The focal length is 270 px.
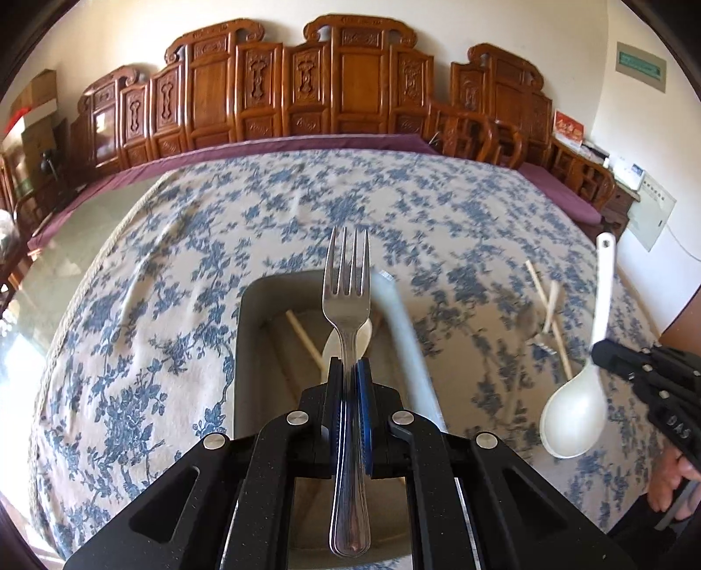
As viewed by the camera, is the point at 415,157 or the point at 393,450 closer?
the point at 393,450

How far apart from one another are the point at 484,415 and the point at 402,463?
0.172 metres

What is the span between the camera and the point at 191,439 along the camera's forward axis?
0.166 meters

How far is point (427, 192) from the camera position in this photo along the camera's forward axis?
45.0 cm

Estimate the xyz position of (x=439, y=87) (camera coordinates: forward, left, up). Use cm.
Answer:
(98.7, -45.0, 105.9)

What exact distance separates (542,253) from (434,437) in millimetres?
427

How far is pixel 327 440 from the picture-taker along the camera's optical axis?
2.88 inches

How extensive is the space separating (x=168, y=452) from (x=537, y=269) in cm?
48.9

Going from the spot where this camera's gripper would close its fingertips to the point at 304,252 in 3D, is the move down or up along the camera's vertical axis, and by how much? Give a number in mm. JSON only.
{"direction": "up", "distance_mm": 89}

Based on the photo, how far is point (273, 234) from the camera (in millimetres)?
340

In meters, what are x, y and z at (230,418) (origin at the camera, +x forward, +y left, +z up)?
(0.184, 0.094, -0.095)

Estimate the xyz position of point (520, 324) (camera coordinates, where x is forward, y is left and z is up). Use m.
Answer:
(0.260, -0.192, -0.029)

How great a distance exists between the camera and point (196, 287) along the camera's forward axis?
0.894 feet

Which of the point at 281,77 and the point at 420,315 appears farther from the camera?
the point at 281,77

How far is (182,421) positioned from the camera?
17.5 centimetres

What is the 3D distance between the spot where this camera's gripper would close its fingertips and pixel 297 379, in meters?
0.097

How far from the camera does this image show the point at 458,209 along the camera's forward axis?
41.8 centimetres

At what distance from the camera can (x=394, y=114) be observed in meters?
1.034

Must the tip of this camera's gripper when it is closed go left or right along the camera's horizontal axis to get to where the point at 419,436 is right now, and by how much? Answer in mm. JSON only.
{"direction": "right", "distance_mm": 21}

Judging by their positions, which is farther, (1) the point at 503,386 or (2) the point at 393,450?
(1) the point at 503,386

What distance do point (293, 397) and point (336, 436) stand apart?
0.136m

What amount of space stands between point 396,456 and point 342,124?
1296 millimetres

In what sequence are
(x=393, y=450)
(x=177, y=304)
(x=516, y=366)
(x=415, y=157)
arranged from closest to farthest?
1. (x=393, y=450)
2. (x=516, y=366)
3. (x=177, y=304)
4. (x=415, y=157)

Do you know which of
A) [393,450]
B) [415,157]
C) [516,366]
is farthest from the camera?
[415,157]

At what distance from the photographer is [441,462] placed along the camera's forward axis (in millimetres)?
59

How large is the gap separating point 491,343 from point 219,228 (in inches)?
14.91

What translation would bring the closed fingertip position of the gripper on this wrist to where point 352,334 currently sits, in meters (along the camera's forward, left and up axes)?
(0.007, -0.002, 0.016)
